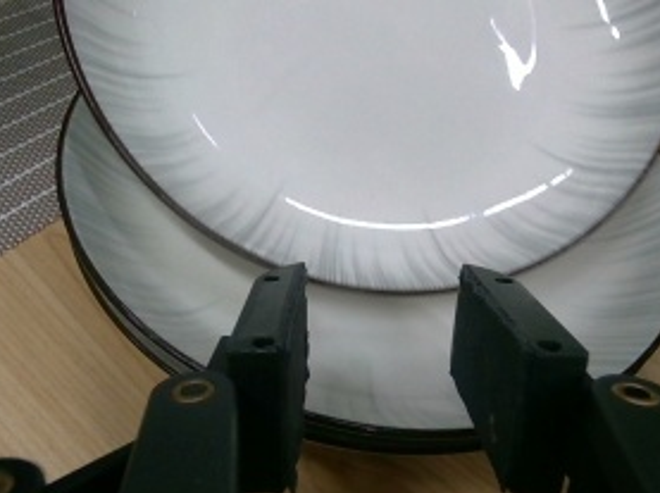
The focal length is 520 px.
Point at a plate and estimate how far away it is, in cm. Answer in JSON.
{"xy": [391, 141], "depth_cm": 17.2}
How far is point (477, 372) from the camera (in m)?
0.089
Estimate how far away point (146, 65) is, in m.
0.156
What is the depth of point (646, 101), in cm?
16.1
